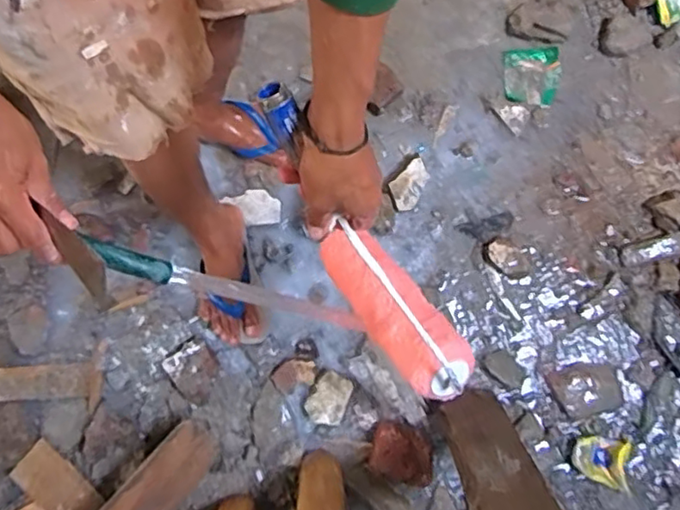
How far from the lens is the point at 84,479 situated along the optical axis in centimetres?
105.6

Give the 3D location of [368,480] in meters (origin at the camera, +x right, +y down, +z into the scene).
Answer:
(0.042, 0.357, 1.065)

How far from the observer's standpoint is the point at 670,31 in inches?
46.16

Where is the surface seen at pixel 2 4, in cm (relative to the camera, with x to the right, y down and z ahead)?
(-27.7, -20.5, 46.1)

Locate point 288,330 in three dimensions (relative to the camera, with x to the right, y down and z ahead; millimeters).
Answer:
(-93, 125, 1095)

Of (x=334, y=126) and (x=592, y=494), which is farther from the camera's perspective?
(x=592, y=494)

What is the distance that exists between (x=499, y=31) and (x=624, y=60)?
0.784 ft

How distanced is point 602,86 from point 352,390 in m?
0.73

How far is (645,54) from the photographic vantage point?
1.18 metres

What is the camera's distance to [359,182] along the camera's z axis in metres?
0.47

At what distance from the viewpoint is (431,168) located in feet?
3.71

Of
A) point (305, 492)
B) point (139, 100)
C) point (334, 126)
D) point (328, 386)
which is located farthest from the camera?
point (328, 386)

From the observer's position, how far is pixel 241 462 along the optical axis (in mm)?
1060

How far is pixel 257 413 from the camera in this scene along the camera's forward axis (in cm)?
106.0

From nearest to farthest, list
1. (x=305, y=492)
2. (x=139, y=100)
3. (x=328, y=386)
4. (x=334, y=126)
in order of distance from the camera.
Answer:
1. (x=334, y=126)
2. (x=139, y=100)
3. (x=305, y=492)
4. (x=328, y=386)

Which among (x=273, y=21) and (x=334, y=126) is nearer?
(x=334, y=126)

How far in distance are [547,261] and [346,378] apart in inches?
16.10

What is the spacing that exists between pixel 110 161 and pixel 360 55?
33.25 inches

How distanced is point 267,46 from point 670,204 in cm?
78.6

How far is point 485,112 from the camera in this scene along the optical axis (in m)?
1.15

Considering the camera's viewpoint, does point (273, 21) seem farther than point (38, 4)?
Yes

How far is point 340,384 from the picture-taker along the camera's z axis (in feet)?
3.47

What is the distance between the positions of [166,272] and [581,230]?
0.84m
